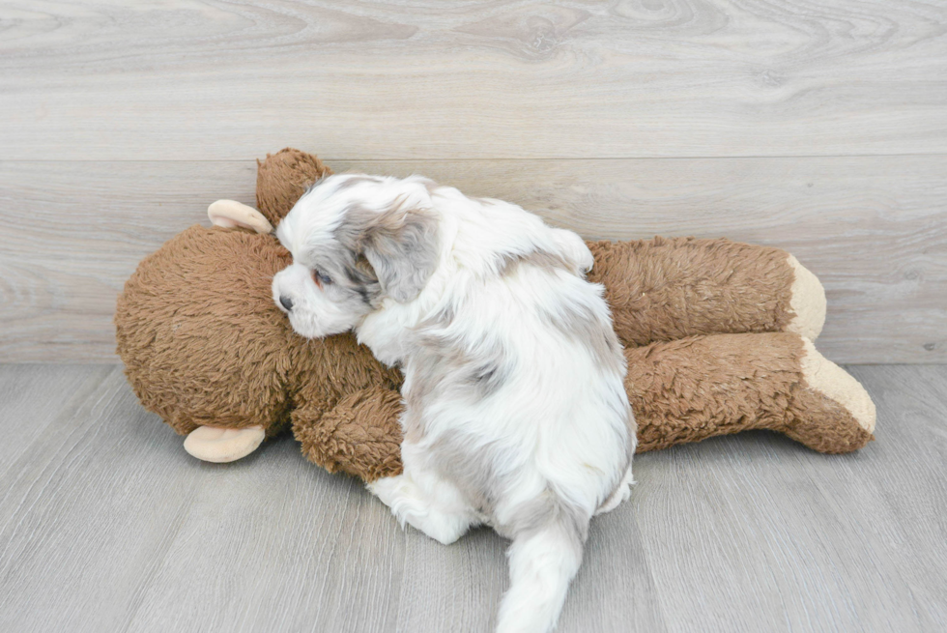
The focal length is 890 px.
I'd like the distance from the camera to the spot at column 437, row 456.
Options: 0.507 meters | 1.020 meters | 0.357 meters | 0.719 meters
0.507 meters
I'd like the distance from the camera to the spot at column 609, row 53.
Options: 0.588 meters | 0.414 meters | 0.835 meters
0.588 meters
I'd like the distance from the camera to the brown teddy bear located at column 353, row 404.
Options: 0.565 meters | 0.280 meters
0.565 meters
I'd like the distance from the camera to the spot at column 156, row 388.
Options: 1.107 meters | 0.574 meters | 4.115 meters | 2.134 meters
0.574 meters
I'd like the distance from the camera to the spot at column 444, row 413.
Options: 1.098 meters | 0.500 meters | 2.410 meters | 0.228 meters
0.500 meters
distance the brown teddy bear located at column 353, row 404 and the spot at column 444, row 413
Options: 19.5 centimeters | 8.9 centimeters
8.9 centimeters
